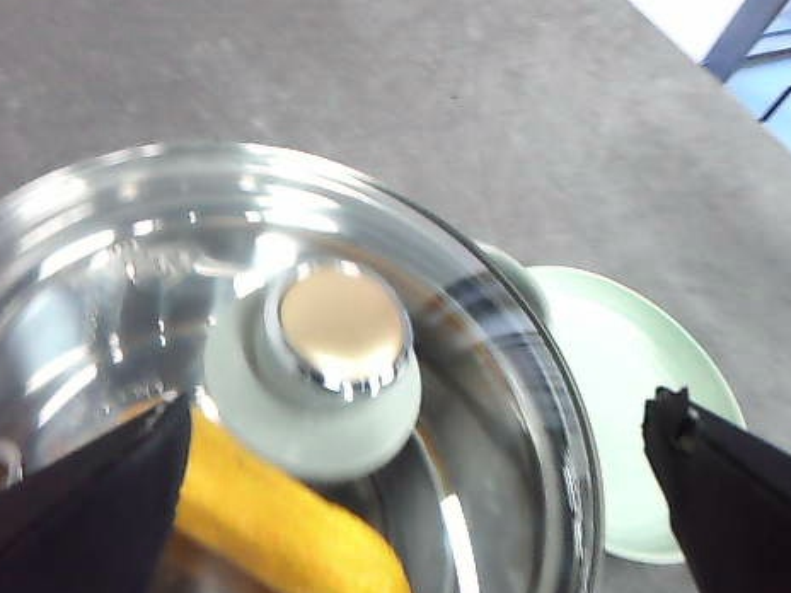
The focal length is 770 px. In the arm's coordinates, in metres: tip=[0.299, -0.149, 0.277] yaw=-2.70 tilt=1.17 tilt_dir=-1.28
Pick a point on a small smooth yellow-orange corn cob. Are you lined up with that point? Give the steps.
Small smooth yellow-orange corn cob: at (290, 530)
Where the gripper would land if lowered straight down: below the image
Offset right in the image ≈ 0.003 m
Offset up in the image ≈ 0.046 m
Image right, in the arm's axes = (cos(yaw), sin(yaw)) = (cos(-2.70), sin(-2.70)) = (-0.904, -0.427)
Image up, in the arm's axes = (-sin(yaw), cos(yaw)) = (0.427, -0.904)
Move = offset right · image right + offset up · image up = 0.003 · (-0.904, -0.427) + 0.046 · (0.427, -0.904) = (0.017, -0.043) m
Goal = tip + move = (0.299, -0.149) + (0.017, -0.043) = (0.316, -0.192) m
Distance to move = √(0.017² + (-0.043)²) = 0.046 m
Lined up (within 0.02 m)? 0.046 ≥ 0.02, so no
